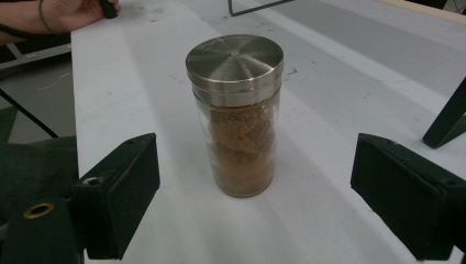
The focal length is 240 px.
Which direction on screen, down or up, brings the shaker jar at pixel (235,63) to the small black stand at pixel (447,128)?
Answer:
down
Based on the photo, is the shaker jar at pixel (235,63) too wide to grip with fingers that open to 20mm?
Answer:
yes
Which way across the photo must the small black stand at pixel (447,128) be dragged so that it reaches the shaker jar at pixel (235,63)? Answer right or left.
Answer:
left
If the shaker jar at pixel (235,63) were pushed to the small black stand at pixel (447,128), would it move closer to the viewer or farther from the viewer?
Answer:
farther
